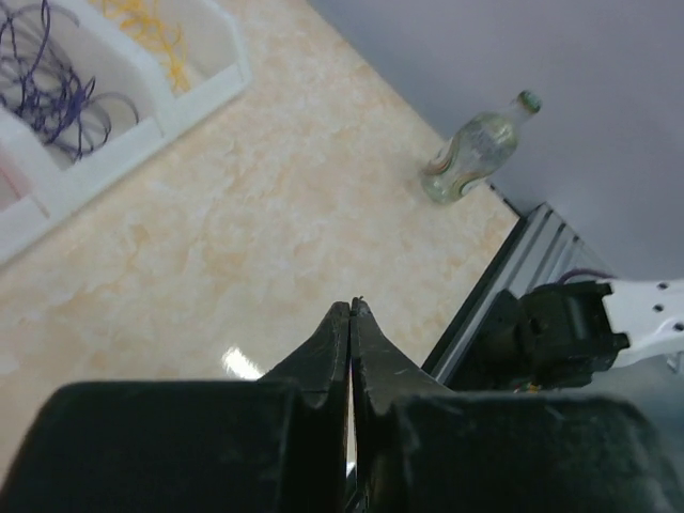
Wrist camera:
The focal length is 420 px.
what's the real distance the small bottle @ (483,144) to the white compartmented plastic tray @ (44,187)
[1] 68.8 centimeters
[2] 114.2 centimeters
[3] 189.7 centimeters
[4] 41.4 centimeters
4
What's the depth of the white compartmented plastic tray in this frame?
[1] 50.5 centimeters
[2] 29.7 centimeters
2
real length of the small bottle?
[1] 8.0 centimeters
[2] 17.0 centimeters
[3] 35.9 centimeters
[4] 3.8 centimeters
2
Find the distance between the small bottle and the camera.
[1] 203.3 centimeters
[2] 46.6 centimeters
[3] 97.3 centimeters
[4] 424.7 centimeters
2
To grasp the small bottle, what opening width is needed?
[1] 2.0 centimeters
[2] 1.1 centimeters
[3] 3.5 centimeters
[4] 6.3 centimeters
4
